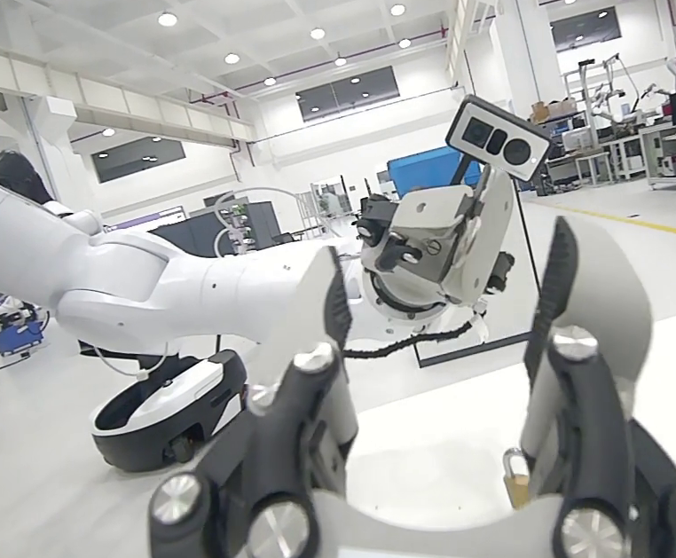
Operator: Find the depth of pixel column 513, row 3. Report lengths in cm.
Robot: 458 cm
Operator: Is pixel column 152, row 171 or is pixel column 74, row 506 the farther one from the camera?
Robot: pixel column 152, row 171
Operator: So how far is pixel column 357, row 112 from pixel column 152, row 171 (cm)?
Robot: 351 cm
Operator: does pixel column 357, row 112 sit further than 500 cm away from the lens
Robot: yes
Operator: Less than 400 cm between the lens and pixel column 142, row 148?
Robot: no
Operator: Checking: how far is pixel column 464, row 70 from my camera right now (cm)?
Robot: 616 cm
